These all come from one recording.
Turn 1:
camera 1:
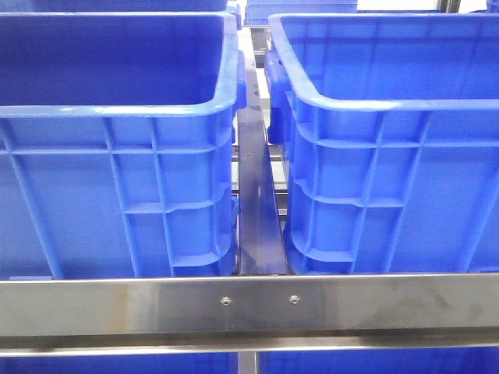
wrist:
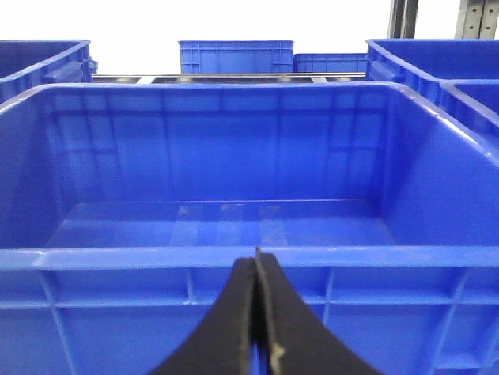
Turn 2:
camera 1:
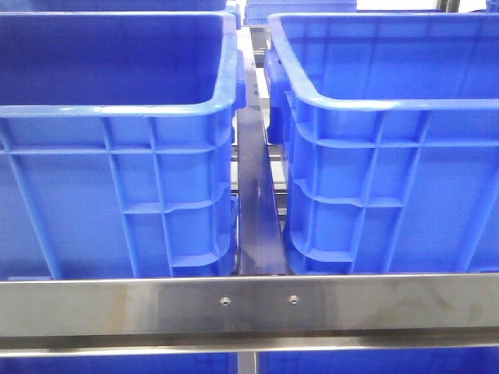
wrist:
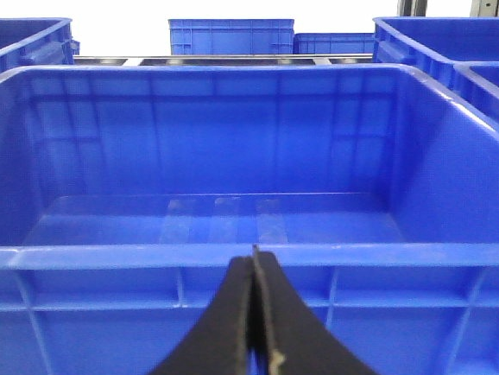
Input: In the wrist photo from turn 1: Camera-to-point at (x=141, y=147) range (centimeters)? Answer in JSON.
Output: {"value_cm": 48.5}
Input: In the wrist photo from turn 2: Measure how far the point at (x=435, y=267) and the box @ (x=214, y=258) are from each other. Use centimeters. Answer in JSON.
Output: {"value_cm": 9.7}
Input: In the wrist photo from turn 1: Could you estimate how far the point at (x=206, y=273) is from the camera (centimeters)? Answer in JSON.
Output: {"value_cm": 19.0}
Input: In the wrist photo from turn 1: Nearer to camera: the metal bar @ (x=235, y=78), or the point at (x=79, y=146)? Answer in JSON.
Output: {"value": "point at (x=79, y=146)"}
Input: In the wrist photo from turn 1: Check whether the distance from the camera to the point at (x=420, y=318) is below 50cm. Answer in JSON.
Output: {"value": true}
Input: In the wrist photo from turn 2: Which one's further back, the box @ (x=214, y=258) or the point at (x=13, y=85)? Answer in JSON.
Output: {"value": "point at (x=13, y=85)"}
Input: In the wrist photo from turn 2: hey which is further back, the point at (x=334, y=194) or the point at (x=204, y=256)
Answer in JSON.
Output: {"value": "point at (x=334, y=194)"}
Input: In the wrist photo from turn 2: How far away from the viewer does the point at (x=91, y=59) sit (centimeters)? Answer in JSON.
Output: {"value_cm": 111.0}
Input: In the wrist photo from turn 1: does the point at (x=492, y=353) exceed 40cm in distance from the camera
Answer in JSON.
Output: {"value": false}
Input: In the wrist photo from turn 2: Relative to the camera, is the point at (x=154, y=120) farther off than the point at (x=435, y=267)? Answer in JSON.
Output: {"value": true}
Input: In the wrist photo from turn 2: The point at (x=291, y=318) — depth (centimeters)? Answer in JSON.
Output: {"value_cm": 8.2}
